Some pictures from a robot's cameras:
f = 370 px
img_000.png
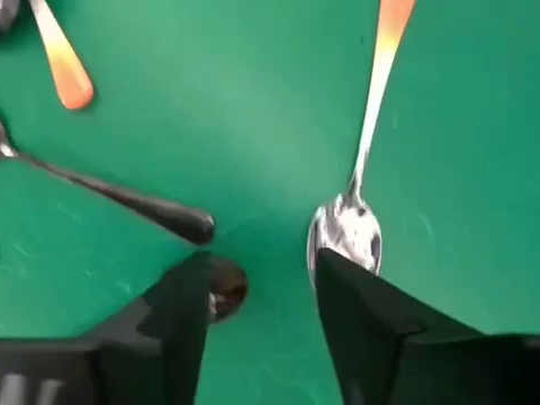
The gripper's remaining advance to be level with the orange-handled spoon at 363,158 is 80 mm.
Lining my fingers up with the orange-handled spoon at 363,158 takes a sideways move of 58 mm to the right.
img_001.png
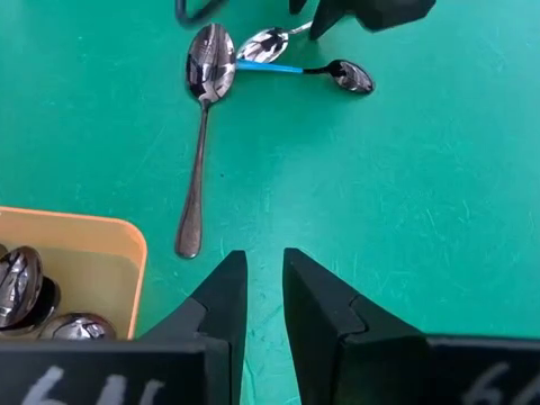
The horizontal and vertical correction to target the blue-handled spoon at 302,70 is 65 mm to the right and 52 mm up.
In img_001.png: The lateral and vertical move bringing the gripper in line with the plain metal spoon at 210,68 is 22 mm to the left and 55 mm up.
